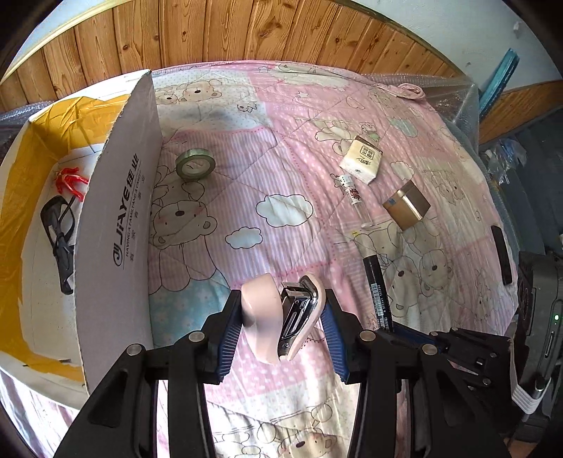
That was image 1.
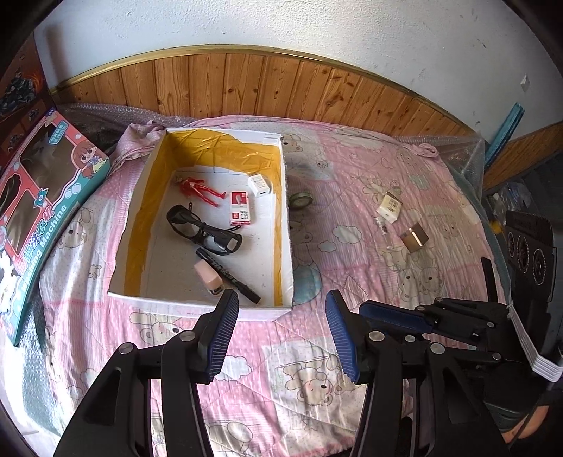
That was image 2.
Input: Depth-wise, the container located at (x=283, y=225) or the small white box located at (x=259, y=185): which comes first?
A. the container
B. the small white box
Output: A
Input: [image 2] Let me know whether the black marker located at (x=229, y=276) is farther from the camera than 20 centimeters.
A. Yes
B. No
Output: A
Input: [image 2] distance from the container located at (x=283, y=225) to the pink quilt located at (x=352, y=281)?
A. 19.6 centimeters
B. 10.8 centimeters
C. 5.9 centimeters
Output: A
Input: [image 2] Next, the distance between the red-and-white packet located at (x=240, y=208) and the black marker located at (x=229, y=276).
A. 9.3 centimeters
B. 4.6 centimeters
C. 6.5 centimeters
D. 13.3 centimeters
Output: D
